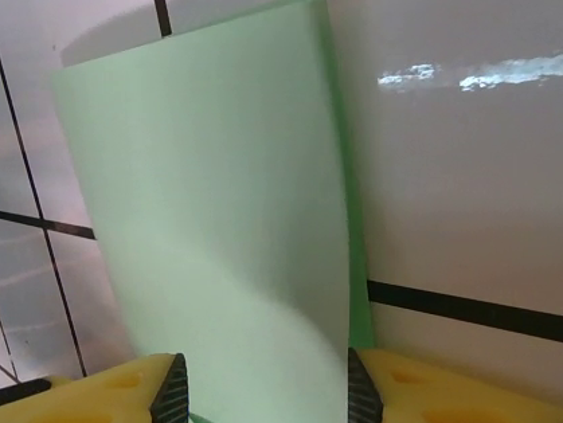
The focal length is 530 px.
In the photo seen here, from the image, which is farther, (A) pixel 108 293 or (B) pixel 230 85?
(A) pixel 108 293

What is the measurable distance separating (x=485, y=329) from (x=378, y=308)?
0.062 ft

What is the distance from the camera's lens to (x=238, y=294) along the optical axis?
12.1 cm

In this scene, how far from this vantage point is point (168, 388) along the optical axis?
0.278ft

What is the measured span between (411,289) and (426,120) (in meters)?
0.03

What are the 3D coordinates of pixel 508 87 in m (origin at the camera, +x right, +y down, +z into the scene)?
(0.029, -0.016, 0.068)

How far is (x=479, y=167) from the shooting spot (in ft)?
0.24

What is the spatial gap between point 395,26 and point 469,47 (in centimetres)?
1.1

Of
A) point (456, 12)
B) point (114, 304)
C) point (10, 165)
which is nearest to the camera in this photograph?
point (456, 12)

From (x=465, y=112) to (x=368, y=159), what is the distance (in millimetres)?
18

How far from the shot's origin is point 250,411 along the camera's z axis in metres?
0.13

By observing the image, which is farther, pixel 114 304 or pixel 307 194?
pixel 114 304

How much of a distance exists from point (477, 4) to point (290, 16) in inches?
1.23

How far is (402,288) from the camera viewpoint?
0.09 m

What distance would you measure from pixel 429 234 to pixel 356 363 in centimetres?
2.4

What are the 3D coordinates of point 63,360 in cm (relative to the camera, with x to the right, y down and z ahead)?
(-9.2, 6.3, 22.2)

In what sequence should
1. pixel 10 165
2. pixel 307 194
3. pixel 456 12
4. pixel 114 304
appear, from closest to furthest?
pixel 456 12 < pixel 307 194 < pixel 114 304 < pixel 10 165

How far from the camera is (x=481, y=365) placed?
8.4 centimetres

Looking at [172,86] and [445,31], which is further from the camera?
[172,86]

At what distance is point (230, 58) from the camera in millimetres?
99

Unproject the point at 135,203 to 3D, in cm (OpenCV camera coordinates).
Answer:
(-3.9, -0.2, 14.1)

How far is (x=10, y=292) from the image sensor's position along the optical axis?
0.25 metres

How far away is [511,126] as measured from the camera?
0.07m
